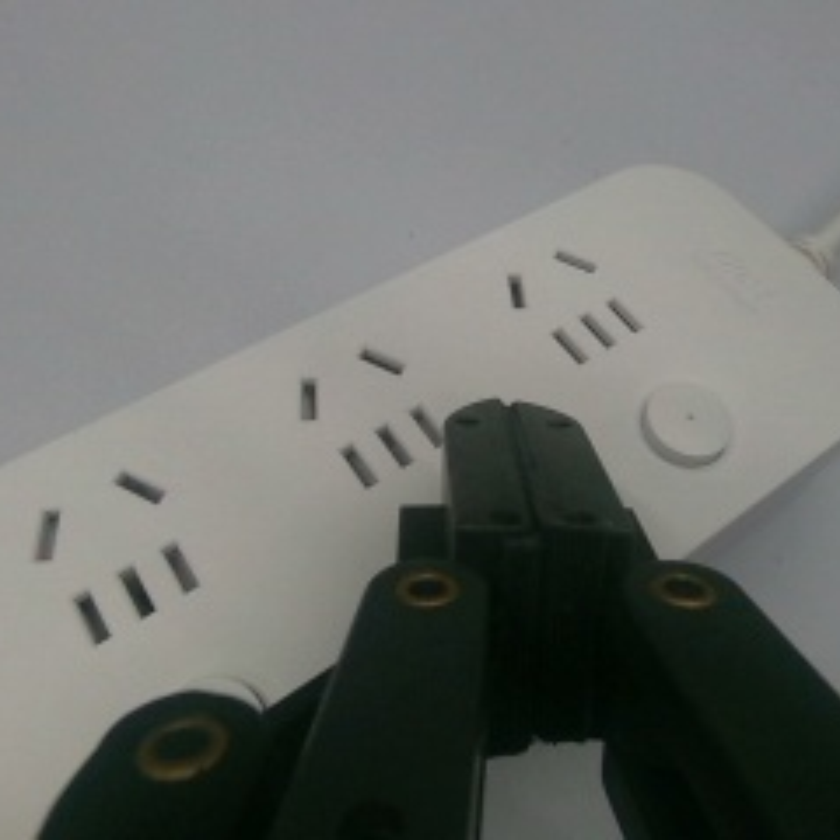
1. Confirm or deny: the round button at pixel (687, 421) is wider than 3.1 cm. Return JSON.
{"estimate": false}
